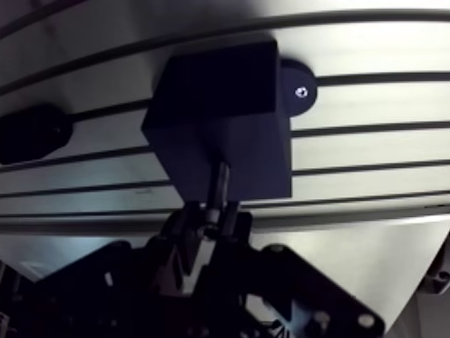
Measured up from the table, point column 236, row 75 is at 34 millimeters.
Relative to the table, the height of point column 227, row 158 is 70 millimeters.
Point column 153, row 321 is 177 millimeters above the table.
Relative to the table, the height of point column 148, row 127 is 70 millimeters.
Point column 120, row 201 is 0 millimeters above the table.
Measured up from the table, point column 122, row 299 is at 171 millimeters.
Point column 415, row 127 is 0 millimeters above the table.
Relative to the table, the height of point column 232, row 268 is 154 millimeters.
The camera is 198 millimeters above the table.
